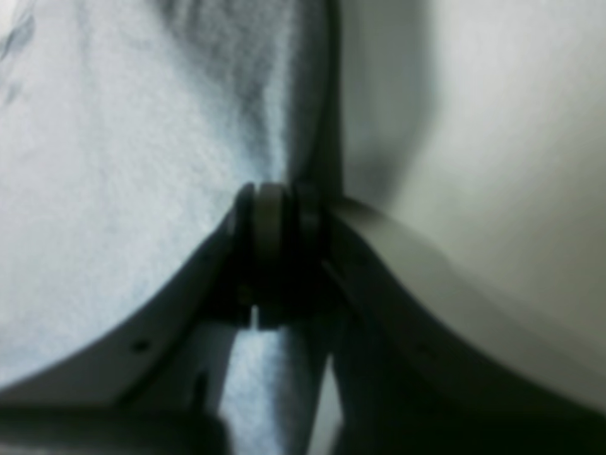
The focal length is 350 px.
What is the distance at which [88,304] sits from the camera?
0.202 metres

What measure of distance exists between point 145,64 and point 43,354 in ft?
0.689

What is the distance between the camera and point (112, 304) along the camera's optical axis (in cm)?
18.6

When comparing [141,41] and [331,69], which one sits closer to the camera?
[331,69]

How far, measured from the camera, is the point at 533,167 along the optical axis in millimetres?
88

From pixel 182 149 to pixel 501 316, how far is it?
14.2 cm

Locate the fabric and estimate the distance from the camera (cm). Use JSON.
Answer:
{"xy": [129, 189], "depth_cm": 18.6}

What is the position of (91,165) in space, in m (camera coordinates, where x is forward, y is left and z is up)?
(0.215, 0.137, 0.040)

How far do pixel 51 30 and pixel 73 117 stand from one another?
12.1cm

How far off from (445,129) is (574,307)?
0.177ft

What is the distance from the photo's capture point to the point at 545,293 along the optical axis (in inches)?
3.34

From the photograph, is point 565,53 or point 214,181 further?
point 214,181

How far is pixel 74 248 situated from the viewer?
0.722 ft

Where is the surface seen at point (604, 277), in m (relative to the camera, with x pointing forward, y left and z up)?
(0.079, -0.066, -0.011)

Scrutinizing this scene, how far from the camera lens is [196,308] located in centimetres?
6.7

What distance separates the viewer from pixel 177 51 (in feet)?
0.551

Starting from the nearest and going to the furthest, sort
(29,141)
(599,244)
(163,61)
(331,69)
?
(599,244) < (331,69) < (163,61) < (29,141)

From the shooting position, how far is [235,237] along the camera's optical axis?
9.1cm
